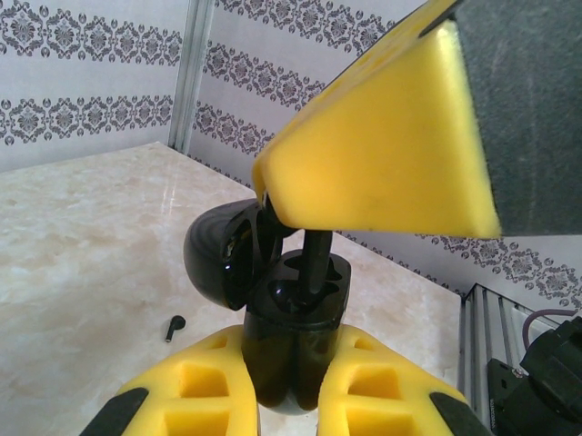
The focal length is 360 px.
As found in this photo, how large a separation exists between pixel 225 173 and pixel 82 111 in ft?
1.07

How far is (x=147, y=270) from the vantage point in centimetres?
45.4

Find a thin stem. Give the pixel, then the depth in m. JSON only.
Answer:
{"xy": [316, 259], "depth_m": 0.076}

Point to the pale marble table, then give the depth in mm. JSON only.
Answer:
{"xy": [82, 236], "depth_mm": 472}

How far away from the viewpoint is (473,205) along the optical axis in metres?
0.06

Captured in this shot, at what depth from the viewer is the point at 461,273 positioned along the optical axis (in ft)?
2.26

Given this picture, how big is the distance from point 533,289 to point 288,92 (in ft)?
1.95

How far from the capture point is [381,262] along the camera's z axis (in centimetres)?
64.8

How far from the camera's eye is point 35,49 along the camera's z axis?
20.58 inches

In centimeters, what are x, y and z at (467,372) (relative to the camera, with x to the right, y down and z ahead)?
(24.3, 20.2, 47.1)

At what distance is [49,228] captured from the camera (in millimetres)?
465

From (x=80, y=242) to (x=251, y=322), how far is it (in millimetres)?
468

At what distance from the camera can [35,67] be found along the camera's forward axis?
1.752 feet

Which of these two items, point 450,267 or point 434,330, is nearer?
point 434,330

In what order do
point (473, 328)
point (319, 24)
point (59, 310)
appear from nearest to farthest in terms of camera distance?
point (59, 310)
point (473, 328)
point (319, 24)

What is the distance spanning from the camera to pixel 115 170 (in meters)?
0.65

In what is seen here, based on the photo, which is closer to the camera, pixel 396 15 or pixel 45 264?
pixel 45 264

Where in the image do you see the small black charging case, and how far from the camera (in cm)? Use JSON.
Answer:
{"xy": [293, 363], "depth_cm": 7.2}

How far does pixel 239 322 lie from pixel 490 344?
386mm

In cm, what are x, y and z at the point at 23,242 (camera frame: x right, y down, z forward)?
(-31.8, 2.7, 43.0)
